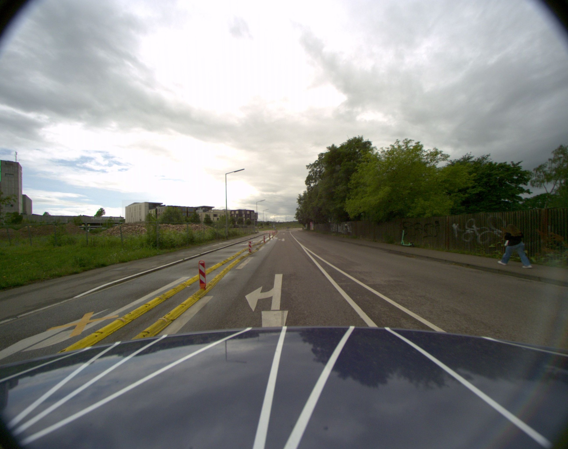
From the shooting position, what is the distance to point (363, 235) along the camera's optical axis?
21.7 meters

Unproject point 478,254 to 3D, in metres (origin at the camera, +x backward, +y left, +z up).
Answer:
(-9.80, -9.52, -1.34)

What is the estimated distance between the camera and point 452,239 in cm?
1120

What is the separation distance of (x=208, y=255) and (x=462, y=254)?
1424 cm

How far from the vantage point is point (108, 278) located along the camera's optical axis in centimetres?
677

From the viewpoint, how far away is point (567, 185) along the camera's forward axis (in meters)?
45.5

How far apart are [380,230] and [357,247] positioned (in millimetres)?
4061

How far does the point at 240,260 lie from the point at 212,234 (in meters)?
13.5

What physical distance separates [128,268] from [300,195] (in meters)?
59.1

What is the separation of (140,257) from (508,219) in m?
17.3

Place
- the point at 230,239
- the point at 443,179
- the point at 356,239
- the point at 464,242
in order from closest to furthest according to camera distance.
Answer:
the point at 464,242
the point at 443,179
the point at 356,239
the point at 230,239

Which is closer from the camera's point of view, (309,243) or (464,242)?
(464,242)

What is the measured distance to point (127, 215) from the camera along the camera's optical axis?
204 feet

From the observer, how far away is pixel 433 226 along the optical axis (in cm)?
1253

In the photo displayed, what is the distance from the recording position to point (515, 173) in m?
42.7

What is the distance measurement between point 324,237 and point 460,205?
4304cm

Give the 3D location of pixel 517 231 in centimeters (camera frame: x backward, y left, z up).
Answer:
(-694, -807, -16)

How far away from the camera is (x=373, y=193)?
15.4 m

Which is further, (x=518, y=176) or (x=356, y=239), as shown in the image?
(x=518, y=176)

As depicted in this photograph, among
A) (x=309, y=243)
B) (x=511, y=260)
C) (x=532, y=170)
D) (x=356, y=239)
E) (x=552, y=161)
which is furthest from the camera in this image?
(x=532, y=170)

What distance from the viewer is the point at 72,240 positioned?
627 inches

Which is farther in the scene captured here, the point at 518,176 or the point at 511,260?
the point at 518,176

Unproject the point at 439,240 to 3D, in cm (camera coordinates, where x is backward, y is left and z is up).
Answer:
(-1208, -937, -82)
